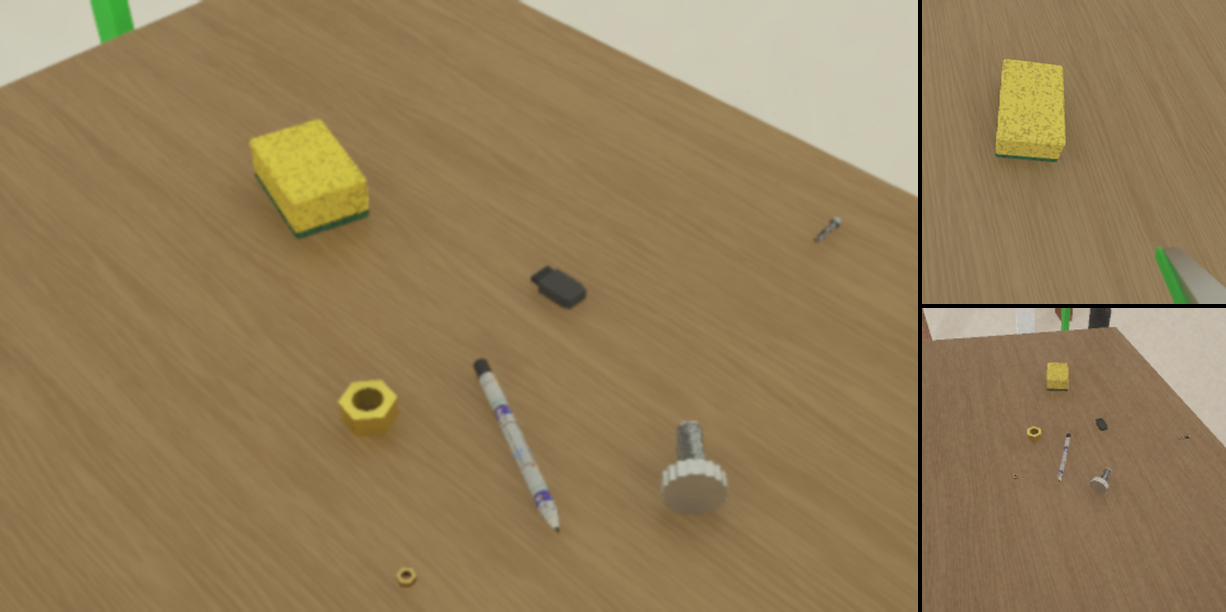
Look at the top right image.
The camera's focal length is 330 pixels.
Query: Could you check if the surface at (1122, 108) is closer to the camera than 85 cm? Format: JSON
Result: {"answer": true}
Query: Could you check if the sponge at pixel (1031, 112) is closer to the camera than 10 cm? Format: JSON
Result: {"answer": false}
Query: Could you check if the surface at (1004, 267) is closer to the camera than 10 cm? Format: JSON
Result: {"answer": false}
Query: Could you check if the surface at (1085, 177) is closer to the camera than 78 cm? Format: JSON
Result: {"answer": true}
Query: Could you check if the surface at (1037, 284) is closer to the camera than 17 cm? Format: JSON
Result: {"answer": false}
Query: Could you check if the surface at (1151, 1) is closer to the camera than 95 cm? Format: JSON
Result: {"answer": true}
